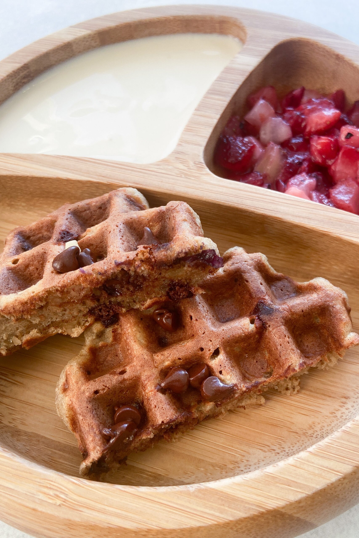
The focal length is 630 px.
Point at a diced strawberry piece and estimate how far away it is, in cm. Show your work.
Pixel: (270, 162)
Edges: (268, 182), (274, 143)
Apparent size = sqrt((274 - 268)^2 + (182 - 143)^2) = 39 px
Real size ≈ 1.4 cm
Distance from the camera = focal length * real size / apparent size = 630 * 1.4 / 39 = 22.6 cm
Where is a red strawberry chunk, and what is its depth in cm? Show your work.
Pixel: (235, 153)
Edges: (216, 148), (252, 157)
Apparent size = sqrt((252 - 216)^2 + (157 - 148)^2) = 37 px
Real size ≈ 1.4 cm
Distance from the camera = focal length * real size / apparent size = 630 * 1.4 / 37 = 23.8 cm
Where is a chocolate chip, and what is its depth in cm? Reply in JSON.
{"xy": [215, 389], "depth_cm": 17.3}
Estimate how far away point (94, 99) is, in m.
0.253
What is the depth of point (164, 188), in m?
0.210
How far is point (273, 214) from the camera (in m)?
0.203
